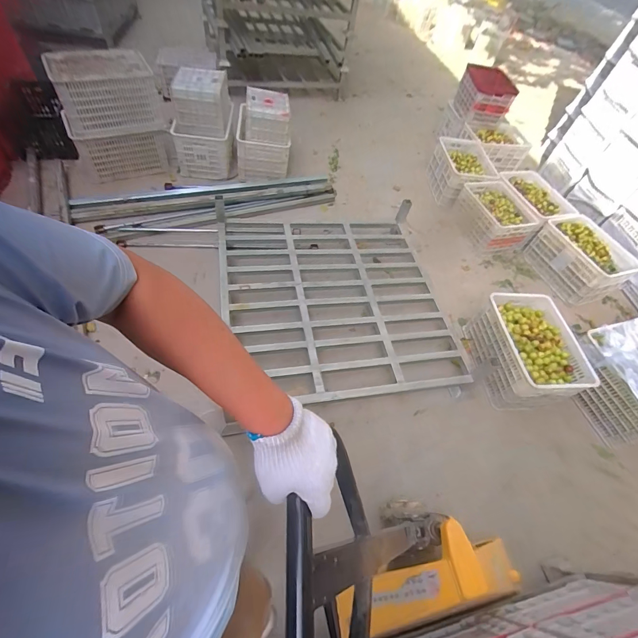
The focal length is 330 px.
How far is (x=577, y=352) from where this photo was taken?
1683 millimetres

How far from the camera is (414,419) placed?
1.591 metres

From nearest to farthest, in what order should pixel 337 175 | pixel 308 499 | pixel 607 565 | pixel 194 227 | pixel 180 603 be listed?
pixel 180 603, pixel 308 499, pixel 607 565, pixel 194 227, pixel 337 175

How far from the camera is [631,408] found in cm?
155.5

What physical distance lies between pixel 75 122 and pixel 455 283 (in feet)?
7.774

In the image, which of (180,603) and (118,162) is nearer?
(180,603)

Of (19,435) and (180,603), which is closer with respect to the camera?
(19,435)

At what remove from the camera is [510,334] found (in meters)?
1.665

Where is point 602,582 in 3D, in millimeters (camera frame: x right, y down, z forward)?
(979, 911, 1147)

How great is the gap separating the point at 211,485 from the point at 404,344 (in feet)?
4.723

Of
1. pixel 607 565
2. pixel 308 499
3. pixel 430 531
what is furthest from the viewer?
pixel 607 565

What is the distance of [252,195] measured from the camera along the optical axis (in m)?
2.161

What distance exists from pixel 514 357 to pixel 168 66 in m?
2.744

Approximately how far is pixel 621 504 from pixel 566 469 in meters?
0.260

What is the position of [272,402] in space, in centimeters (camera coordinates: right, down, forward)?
(-5.2, 9.4, 37.1)

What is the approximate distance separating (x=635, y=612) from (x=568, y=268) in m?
1.975

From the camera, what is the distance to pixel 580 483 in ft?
5.111

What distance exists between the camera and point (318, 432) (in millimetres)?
386

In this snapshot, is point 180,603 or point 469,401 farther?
point 469,401

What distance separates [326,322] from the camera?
66.52 inches

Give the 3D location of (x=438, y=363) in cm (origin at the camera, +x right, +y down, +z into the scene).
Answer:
(61.4, 22.9, 170.7)

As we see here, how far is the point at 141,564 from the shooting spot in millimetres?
225

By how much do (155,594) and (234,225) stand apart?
1.910 metres
